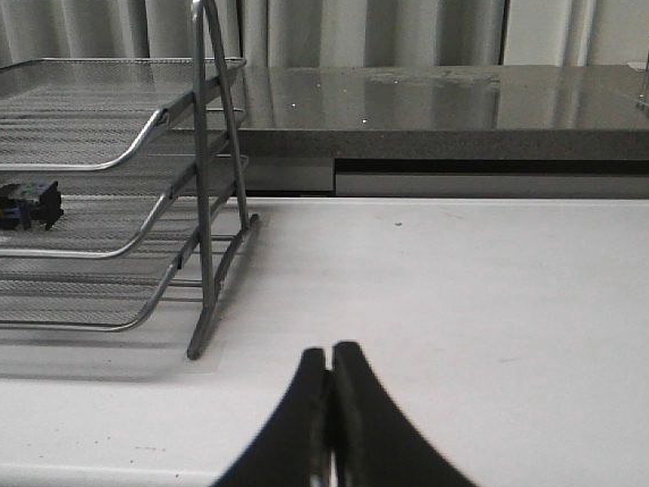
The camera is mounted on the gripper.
depth of the point at [564, 195]
A) 333 cm B) 74 cm C) 157 cm D) 705 cm
=> B
Answer this for the image: the point at [319, 333] closer to the camera than the point at [531, 476]?
A) No B) Yes
=> A
how far is it the point at [124, 397] to the point at [319, 333]
A) 11 cm B) 16 cm
=> B
Depth reading at the point at [495, 402]?
A) 40 cm B) 27 cm
=> A
Does the point at [505, 26] appear deeper in the image than the point at [124, 397]?
A) No B) Yes
=> B
Compute the depth of the point at [511, 7] in camera coordinates.
A) 64 cm B) 120 cm
=> B
Between the point at [505, 26] and the point at [564, 195], what's the distance?
A) 237 cm B) 100 cm C) 154 cm D) 65 cm
=> D
